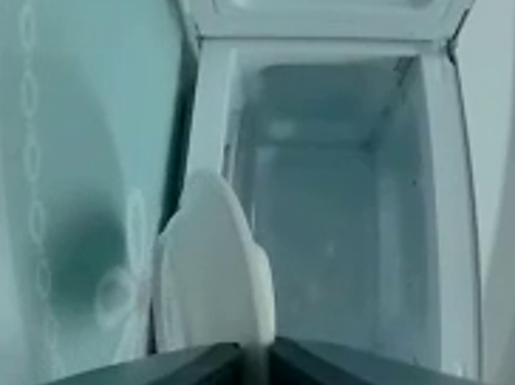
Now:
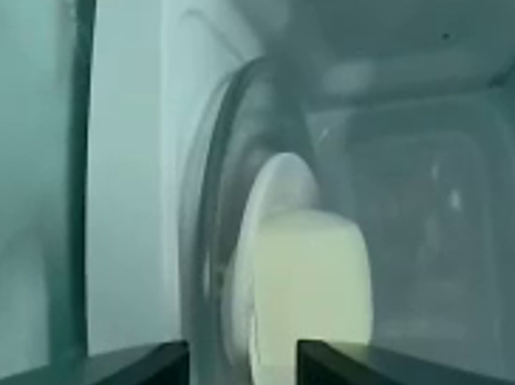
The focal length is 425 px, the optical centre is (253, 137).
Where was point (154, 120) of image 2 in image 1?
[221, 121]
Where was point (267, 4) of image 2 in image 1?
[254, 85]
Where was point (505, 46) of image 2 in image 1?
[368, 126]
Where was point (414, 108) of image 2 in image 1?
[316, 154]
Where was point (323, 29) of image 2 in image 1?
[275, 100]
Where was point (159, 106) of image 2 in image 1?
[223, 116]
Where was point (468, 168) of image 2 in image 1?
[341, 193]
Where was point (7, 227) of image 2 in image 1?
[161, 147]
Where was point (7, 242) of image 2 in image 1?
[161, 152]
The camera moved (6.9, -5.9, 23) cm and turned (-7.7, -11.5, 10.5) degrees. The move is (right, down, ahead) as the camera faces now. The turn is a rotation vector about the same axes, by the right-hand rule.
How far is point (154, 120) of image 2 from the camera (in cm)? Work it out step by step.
In image 1: (221, 121)
Lens distortion: small
Without the rotation = (221, 121) rotated by (7.7, 11.5, -10.5) degrees = (299, 61)
Shift in x = 299 - 154 = 145 px
Pixels from centre = 299 - 253 = 46 px
Depth = (focal length * move right - pixels from centre * move ahead) / shift = (425 * 6.9 - 46 * 23) / 145 = (2932.5 - 1058) / 145 = 1874.5 / 145 = 12.9 cm
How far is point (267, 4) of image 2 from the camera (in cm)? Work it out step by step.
In image 1: (254, 85)
Lens distortion: small
Without the rotation = (254, 85) rotated by (7.7, 11.5, -10.5) degrees = (326, 17)
Shift in x = 326 - 267 = 59 px
Pixels from centre = 326 - 253 = 73 px
Depth = (focal length * move right - pixels from centre * move ahead) / shift = (425 * 6.9 - 73 * 23) / 59 = (2932.5 - 1679) / 59 = 1253.5 / 59 = 21.2 cm
